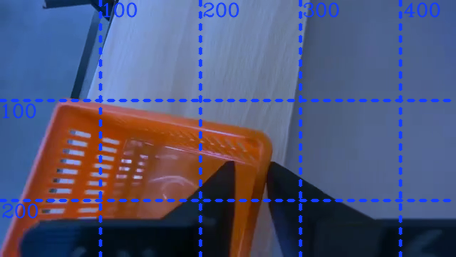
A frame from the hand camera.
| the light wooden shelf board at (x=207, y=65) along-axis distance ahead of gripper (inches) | 4.4 |
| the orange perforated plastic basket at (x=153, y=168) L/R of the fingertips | left |
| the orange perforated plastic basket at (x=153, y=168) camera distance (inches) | 7.4 |
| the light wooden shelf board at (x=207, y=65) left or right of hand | left |
